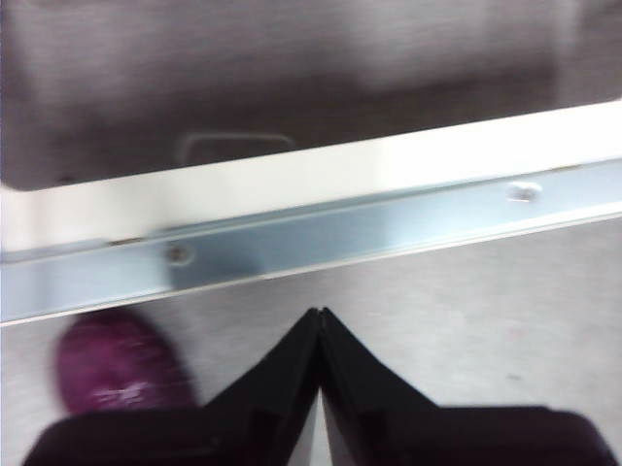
I need to know if the spot at [359, 108] is closer than 27 centimetres to the camera. Answer in JSON.
Answer: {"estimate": true}
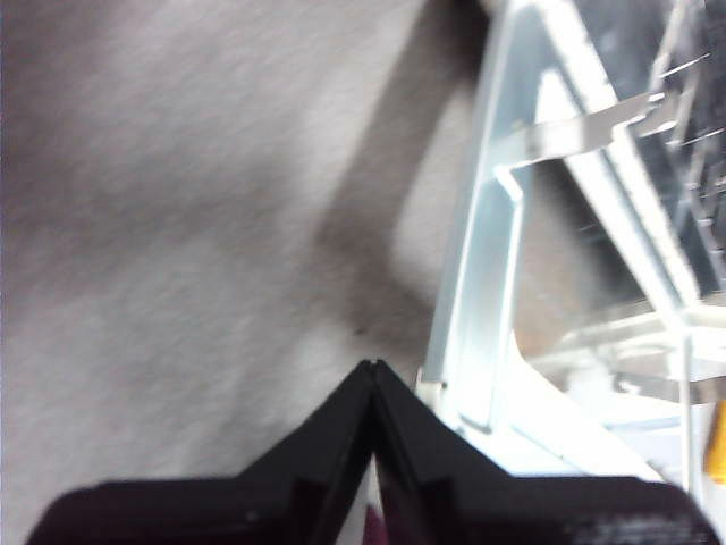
I need to know if the spot at [246, 437] is closer than 10 centimetres to the camera. Answer in JSON.
Answer: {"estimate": false}
